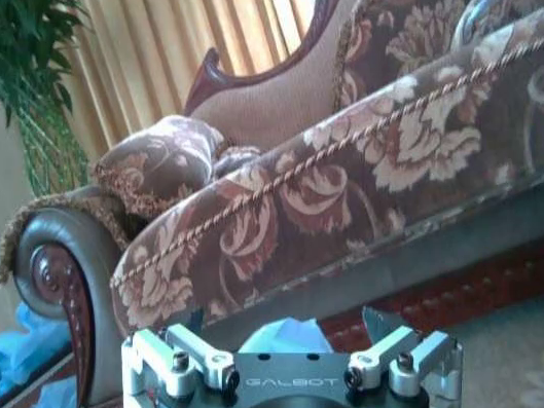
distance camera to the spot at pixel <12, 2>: 164 centimeters
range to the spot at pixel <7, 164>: 225 centimeters
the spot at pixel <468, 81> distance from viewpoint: 60 centimeters
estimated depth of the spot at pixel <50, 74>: 179 centimeters
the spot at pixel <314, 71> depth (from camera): 149 centimeters
